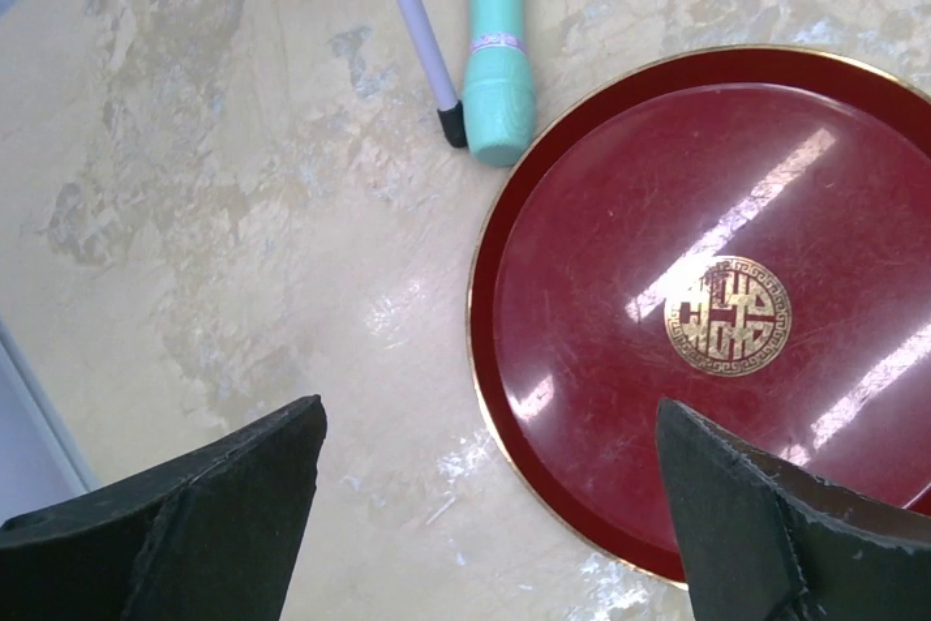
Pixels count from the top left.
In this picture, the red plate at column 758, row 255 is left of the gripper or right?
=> right
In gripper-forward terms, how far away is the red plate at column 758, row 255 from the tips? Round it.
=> approx. 16 cm
